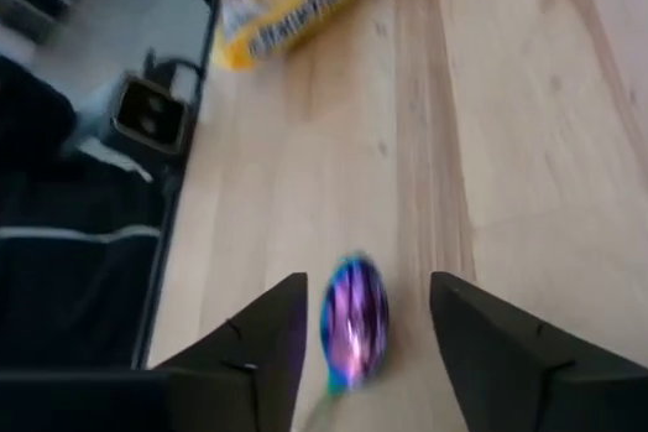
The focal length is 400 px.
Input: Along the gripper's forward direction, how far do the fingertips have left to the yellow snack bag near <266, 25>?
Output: About 12.7cm.
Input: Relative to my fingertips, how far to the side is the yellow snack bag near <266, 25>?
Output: Just about 4.3cm to the left.
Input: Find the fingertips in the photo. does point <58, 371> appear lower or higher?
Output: Point <58, 371> is lower in the photo.
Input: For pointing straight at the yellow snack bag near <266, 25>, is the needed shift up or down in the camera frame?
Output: Direction: up.
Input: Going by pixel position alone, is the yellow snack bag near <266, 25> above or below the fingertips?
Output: In the picture, the yellow snack bag near <266, 25> is above the fingertips.
